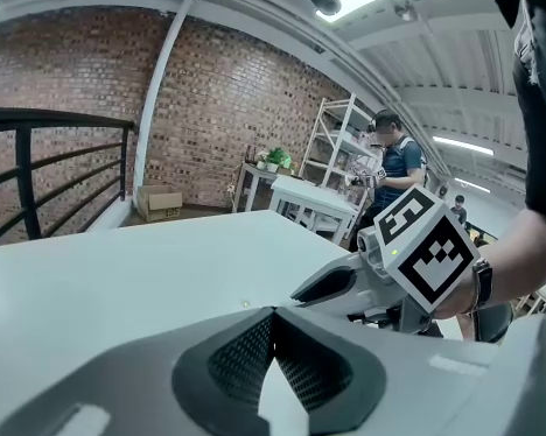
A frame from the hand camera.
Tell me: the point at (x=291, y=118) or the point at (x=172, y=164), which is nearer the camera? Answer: point at (x=172, y=164)
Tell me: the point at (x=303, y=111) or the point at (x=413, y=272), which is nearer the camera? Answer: point at (x=413, y=272)
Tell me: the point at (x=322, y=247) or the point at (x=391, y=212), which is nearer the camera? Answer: point at (x=391, y=212)
